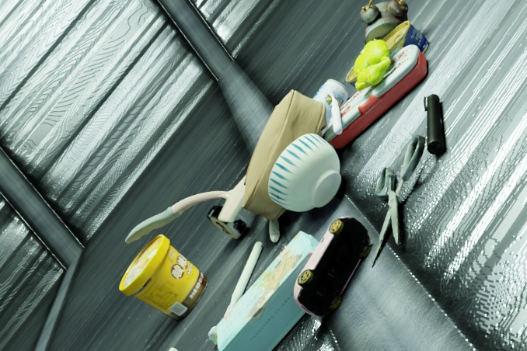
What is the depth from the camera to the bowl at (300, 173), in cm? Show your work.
Edges: (304, 134), (304, 212)
True size across the line of sight ≈ 11.2 cm
Size in pixels = 212 − 134 = 78 px
Focal length ≈ 710 px
Distance from the camera = focal length × true size ÷ size in pixels = 710 × 11.2 ÷ 78 = 101.9 cm
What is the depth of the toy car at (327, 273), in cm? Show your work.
Edges: (358, 220), (306, 313)
True size across the line of sight ≈ 12.3 cm
Size in pixels = √((358 − 306)² + (313 − 220)²) = 107 px
Distance from the camera = focal length × true size ÷ size in pixels = 710 × 12.3 ÷ 107 = 81.6 cm
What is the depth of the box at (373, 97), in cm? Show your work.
Edges: (329, 142), (422, 53)
True size across the line of sight ≈ 20.4 cm
Size in pixels = √((422 − 329)² + (142 − 53)²) = 129 px
Distance from the camera = focal length × true size ÷ size in pixels = 710 × 20.4 ÷ 129 = 112.3 cm
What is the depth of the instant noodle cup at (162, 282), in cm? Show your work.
Edges: (135, 257), (195, 306)
True size across the line of sight ≈ 13.5 cm
Size in pixels = √((195 − 135)² + (306 − 257)²) = 77 px
Distance from the camera = focal length × true size ÷ size in pixels = 710 × 13.5 ÷ 77 = 124.5 cm
